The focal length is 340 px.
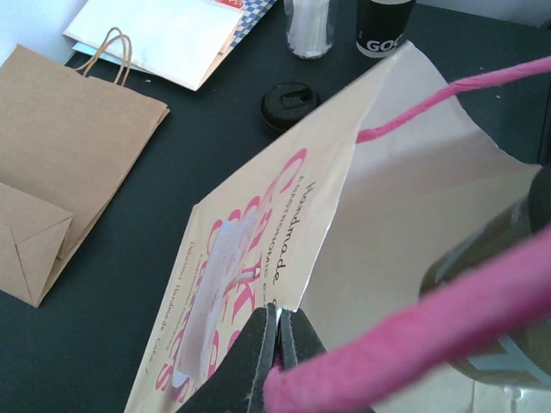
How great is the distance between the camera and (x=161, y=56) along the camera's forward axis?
508mm

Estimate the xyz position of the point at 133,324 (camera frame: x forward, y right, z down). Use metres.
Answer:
(0.372, -0.159, 0.129)

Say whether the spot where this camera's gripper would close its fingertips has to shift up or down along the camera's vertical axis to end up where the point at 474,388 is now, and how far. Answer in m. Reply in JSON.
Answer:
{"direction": "down", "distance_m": 0.133}

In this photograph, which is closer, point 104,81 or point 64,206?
point 64,206

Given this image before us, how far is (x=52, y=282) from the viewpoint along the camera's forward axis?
393 millimetres

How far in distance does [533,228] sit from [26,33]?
67.6cm

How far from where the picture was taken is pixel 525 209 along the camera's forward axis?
0.393 feet

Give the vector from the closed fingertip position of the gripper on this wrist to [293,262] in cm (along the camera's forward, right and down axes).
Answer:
(0.9, 0.4, -1.6)

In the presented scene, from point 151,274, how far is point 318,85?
1.145 feet

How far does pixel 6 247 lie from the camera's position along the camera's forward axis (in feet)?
1.315

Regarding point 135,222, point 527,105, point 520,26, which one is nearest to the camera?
point 135,222

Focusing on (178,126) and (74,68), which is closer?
(178,126)

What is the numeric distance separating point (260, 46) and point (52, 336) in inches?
19.34

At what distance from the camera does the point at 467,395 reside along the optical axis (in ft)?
1.005

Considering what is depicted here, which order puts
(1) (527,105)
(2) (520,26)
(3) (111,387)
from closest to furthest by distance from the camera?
(3) (111,387) < (1) (527,105) < (2) (520,26)

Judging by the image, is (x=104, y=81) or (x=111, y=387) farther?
(x=104, y=81)

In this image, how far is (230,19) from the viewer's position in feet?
1.675

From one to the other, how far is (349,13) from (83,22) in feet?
1.448

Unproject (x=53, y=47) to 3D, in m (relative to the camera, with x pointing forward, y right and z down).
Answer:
(0.556, -0.371, -0.268)

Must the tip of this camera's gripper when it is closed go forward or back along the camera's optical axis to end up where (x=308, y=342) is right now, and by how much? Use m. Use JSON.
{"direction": "back", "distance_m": 0.025}

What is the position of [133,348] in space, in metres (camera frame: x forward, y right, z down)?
(0.362, -0.155, 0.151)

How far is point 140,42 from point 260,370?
22.86 inches

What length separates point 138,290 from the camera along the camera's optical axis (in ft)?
1.274

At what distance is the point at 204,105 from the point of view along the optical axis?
496 mm

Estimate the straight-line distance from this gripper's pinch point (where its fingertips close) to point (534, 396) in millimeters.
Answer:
346

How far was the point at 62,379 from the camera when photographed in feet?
1.161

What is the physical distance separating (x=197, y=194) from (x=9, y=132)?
0.287 m
